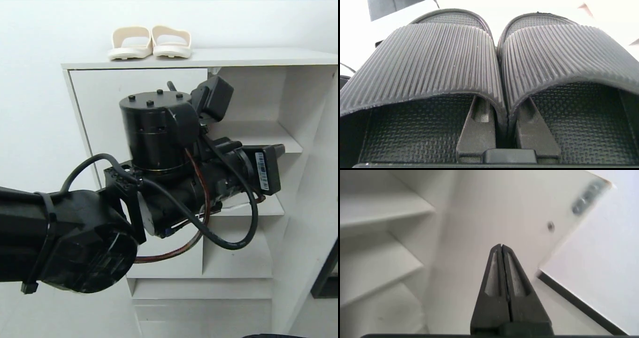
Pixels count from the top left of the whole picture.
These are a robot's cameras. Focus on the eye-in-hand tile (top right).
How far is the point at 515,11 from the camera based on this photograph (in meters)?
0.698

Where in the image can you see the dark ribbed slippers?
[447,60]
